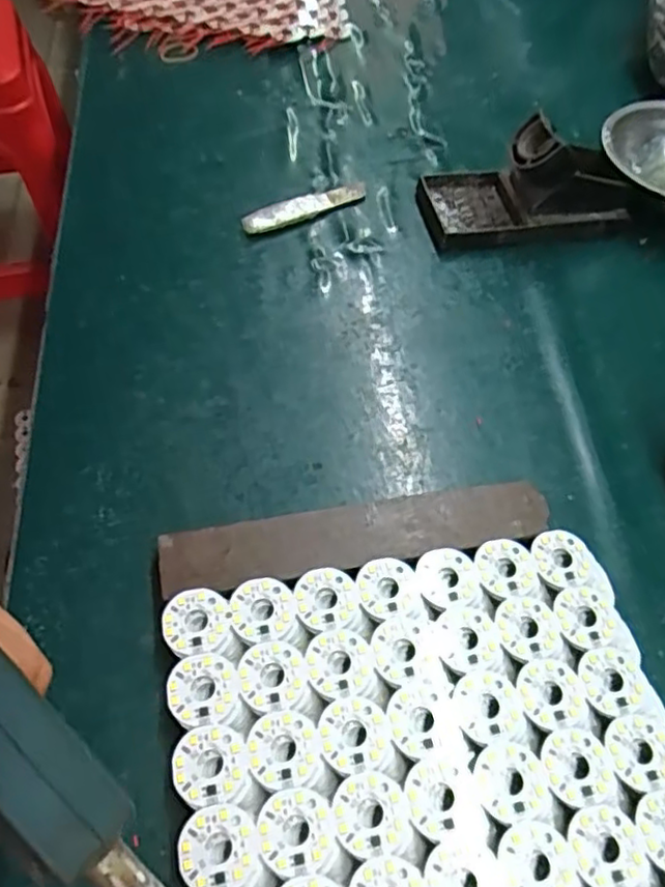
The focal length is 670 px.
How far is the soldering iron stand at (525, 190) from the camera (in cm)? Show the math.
Edges: (423, 217), (632, 188)
Physical span ≈ 15.6 cm
Apparent span = √((632 - 423)² + (217 - 188)²) = 211 px
Distance from the camera = focal length × physical span / apparent span = 670 × 15.6 / 211 = 49.5 cm
